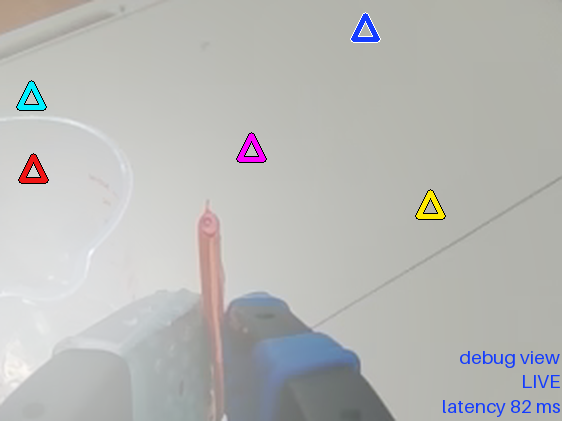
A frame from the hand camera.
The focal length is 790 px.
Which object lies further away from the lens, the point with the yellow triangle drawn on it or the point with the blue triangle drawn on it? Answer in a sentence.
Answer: Of the point with the yellow triangle drawn on it and the point with the blue triangle drawn on it, the more remote from the camera is the point with the blue triangle drawn on it.
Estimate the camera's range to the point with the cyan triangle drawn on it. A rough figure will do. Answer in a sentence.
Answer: In this image, the depth of the point with the cyan triangle drawn on it is roughly 45 centimeters.
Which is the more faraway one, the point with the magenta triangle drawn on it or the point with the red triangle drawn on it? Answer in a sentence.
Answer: Between the point with the magenta triangle drawn on it and the point with the red triangle drawn on it, the more distant from the lens is the point with the magenta triangle drawn on it.
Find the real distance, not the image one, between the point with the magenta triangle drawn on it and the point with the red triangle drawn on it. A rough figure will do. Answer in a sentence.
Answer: The actual distance between the point with the magenta triangle drawn on it and the point with the red triangle drawn on it is close to 14 centimeters.
